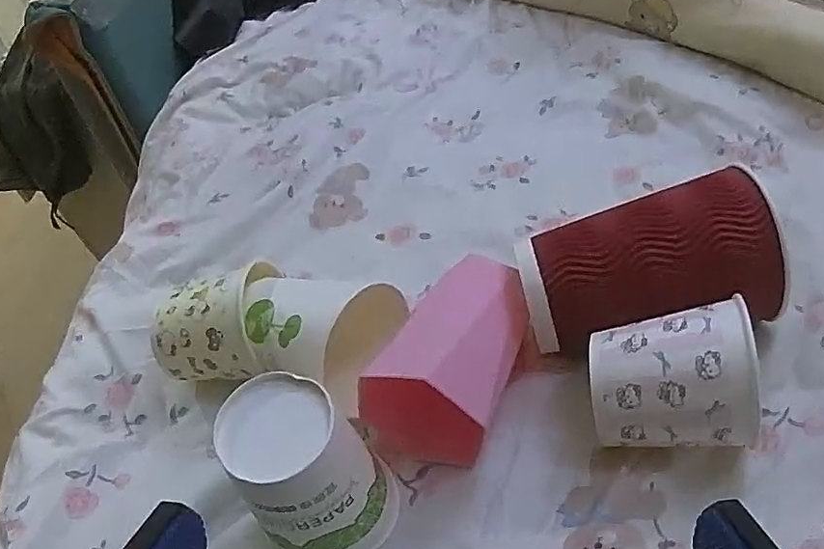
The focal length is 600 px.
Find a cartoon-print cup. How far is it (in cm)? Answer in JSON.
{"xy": [204, 329], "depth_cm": 30.2}
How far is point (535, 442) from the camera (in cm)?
28.3
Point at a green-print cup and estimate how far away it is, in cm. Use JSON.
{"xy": [305, 324], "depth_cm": 27.9}
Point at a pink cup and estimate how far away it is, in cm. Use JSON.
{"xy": [450, 358], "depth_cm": 25.7}
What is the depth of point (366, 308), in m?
0.285
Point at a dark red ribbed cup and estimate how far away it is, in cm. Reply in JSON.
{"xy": [657, 261], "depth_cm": 26.2}
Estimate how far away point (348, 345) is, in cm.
27.8
